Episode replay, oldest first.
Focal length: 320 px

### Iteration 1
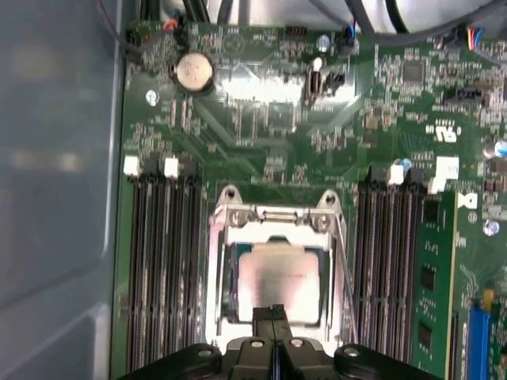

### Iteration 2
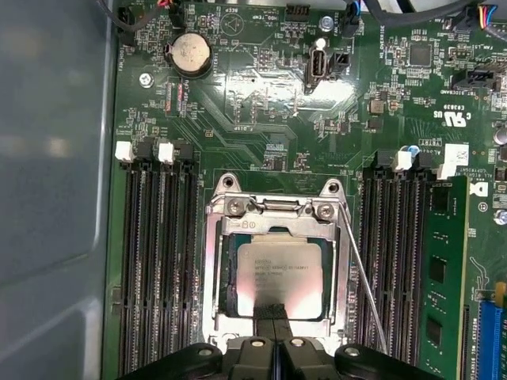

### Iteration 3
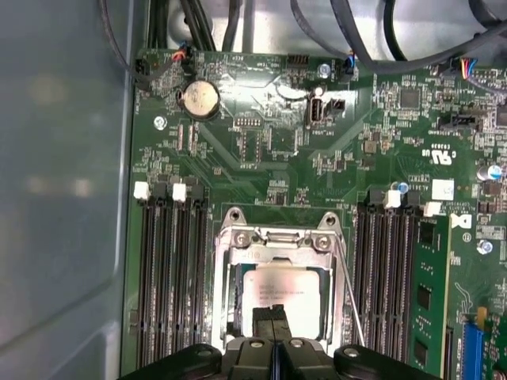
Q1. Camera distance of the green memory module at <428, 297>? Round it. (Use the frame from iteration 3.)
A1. 16 cm.

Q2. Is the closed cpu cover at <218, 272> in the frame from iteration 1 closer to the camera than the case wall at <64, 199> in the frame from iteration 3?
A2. No.

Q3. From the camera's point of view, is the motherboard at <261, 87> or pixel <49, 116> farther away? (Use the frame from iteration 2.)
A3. The motherboard at <261, 87>.

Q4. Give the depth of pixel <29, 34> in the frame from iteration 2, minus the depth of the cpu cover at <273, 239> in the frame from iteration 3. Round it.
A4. -7 cm.

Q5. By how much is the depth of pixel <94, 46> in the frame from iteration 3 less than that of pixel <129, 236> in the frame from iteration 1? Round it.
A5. 3 cm.

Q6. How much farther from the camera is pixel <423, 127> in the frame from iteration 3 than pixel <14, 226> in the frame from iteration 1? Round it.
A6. 8 cm.

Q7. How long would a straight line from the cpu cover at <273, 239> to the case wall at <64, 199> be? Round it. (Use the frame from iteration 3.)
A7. 11 cm.

